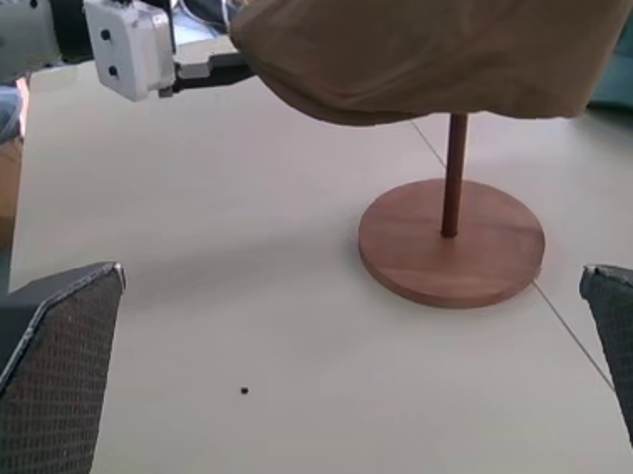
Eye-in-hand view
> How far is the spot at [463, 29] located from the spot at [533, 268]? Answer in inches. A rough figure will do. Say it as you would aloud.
Eight inches.
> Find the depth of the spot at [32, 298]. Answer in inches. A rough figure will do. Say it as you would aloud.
Three inches.
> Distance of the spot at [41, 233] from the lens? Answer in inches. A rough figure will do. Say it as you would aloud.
Twenty-two inches.
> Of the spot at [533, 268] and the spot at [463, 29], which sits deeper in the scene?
The spot at [533, 268].
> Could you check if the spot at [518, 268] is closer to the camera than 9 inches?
Nope.
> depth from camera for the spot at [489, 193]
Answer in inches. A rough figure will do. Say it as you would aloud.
Twenty-two inches.
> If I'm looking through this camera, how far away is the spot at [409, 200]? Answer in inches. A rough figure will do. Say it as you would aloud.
Twenty-two inches.
